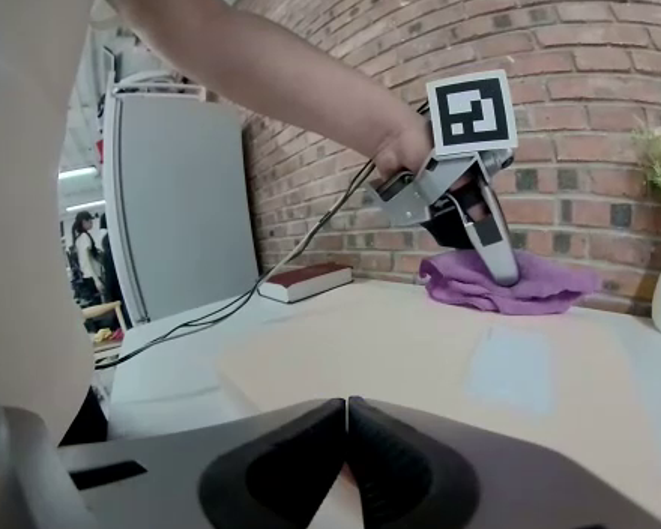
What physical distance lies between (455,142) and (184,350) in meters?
0.465

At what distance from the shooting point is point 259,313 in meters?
0.479

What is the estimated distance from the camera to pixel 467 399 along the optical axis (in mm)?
106

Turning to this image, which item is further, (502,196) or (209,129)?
(209,129)

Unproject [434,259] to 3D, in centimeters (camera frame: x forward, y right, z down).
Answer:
(24.1, 11.7, -0.7)

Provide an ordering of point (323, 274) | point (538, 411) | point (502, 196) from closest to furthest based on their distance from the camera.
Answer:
point (538, 411)
point (502, 196)
point (323, 274)

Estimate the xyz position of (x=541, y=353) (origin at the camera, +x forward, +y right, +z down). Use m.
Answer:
(0.122, 0.157, 0.063)

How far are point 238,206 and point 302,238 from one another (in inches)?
14.35

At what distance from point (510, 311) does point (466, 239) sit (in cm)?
8.9

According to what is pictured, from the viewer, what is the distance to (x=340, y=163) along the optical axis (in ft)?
2.219

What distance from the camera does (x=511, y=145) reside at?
13.2cm

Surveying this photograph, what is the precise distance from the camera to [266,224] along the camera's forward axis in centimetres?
106.2

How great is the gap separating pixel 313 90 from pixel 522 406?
28.1 centimetres

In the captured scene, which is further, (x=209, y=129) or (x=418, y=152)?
(x=209, y=129)

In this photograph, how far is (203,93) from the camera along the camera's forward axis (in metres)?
1.259

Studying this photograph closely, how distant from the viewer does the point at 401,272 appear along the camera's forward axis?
0.589 m

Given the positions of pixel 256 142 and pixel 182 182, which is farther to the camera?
pixel 256 142

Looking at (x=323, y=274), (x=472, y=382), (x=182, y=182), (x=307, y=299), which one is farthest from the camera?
(x=182, y=182)

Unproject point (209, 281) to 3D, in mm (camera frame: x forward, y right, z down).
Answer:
(909, -517, 67)

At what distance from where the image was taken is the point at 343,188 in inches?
26.98

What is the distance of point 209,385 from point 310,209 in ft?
2.220

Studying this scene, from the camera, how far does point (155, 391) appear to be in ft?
0.760

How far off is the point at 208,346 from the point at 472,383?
0.384 meters
